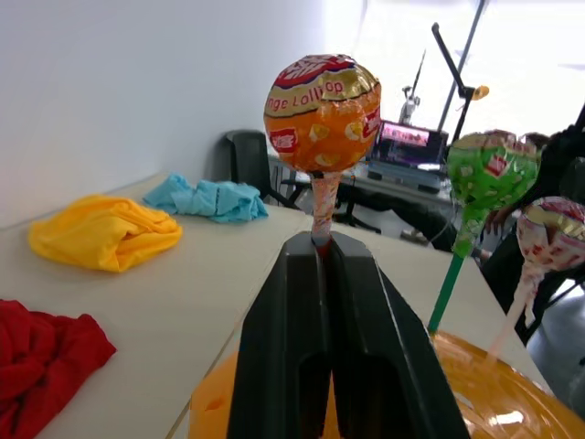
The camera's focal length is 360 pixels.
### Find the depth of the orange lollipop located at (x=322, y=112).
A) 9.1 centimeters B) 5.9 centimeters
A)

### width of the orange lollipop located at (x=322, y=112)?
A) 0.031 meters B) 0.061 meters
A)

